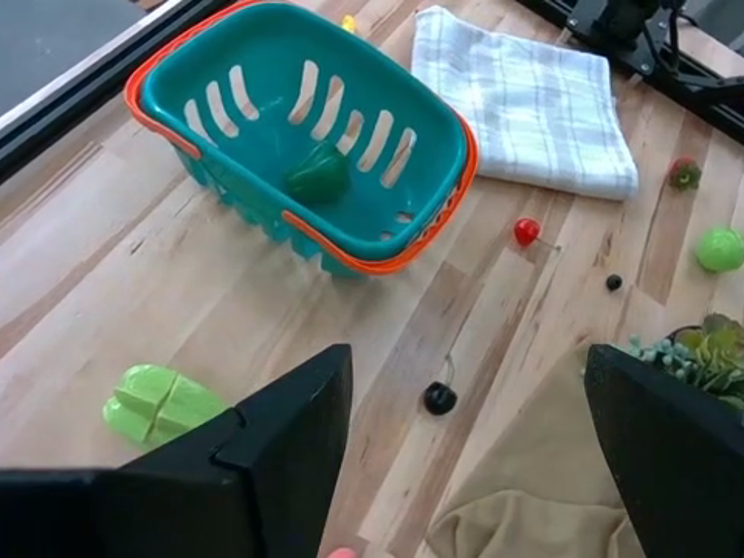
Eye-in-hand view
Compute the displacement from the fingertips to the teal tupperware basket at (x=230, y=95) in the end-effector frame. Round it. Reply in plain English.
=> For the jaws to reach the teal tupperware basket, they need to travel 0.18 m to the left, 0.06 m up and 0.35 m forward.
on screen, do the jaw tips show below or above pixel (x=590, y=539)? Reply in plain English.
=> In the photo, the jaw tips are above pixel (x=590, y=539).
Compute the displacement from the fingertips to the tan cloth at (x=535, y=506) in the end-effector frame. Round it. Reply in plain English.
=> For the jaws to reach the tan cloth, they need to travel 0.07 m to the right, 0.24 m down and 0.21 m forward.
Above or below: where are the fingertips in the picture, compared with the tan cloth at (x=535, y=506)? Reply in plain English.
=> In the picture, the fingertips are above the tan cloth at (x=535, y=506).
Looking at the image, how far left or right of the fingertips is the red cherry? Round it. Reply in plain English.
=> The sideways correction needed to align the end effector with the red cherry is 0.08 m to the right.
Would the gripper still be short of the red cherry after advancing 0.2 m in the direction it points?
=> Yes
